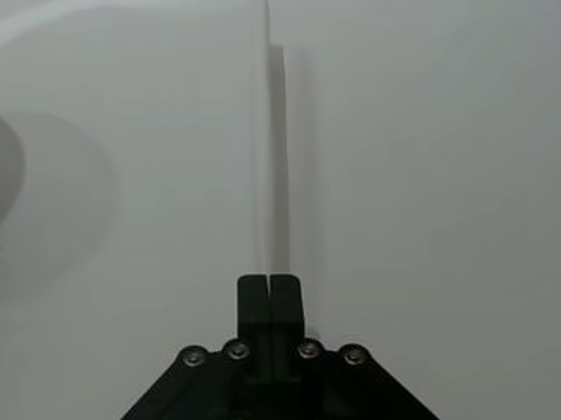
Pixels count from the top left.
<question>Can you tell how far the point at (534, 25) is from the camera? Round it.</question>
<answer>29 cm</answer>
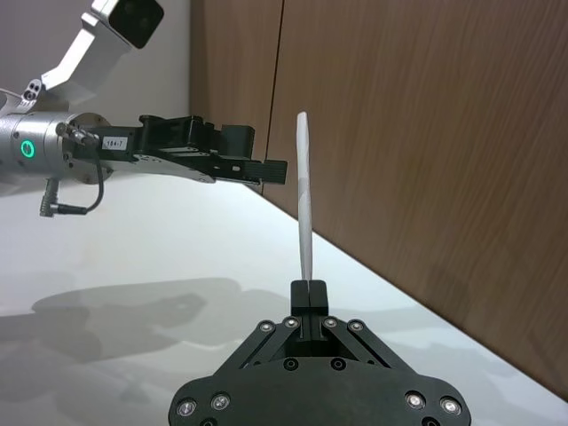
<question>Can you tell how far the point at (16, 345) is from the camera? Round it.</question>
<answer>35 cm</answer>
